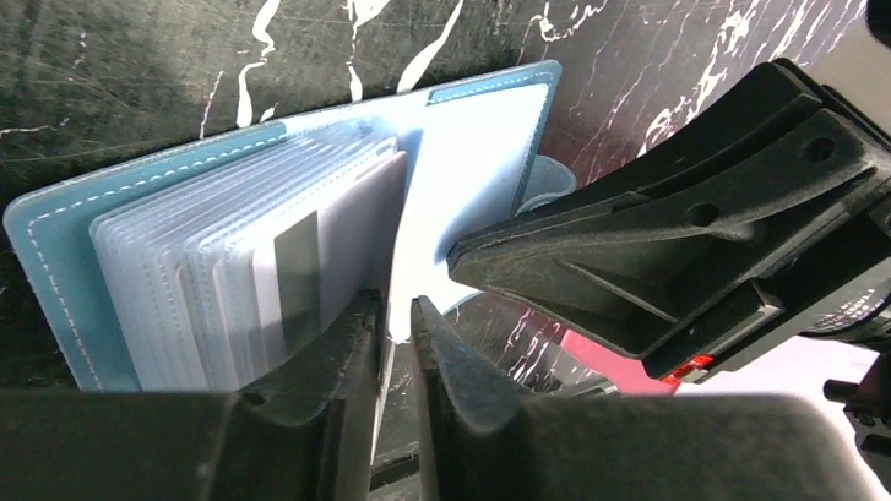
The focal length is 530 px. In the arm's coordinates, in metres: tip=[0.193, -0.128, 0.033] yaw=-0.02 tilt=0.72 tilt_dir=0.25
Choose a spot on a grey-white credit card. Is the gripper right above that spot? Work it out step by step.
Grey-white credit card: pixel (300, 278)
Spot straight below the gripper: (338, 256)
Error right in the image ~ -0.029 m
Error up in the image ~ 0.031 m (as if seen from straight overhead; perspective puts the point's pixel below the landing spot)
Image right, in the arm's axes = (cos(yaw), sin(yaw)) = (cos(-0.02), sin(-0.02)) = (1.000, -0.020)
Image up, in the arm's axes = (-sin(yaw), cos(yaw)) = (0.020, 1.000)
Move = error right * image right + error up * image up = -0.029 * (1.000, -0.020) + 0.031 * (0.020, 1.000) = (-0.028, 0.032) m
New position = tip + move = (0.193, -0.128) + (-0.028, 0.032) = (0.165, -0.096) m
Distance to move = sqrt((-0.028)**2 + 0.032**2) = 0.043 m
Lined up (within 0.02 m)? 0.043 >= 0.02, so no
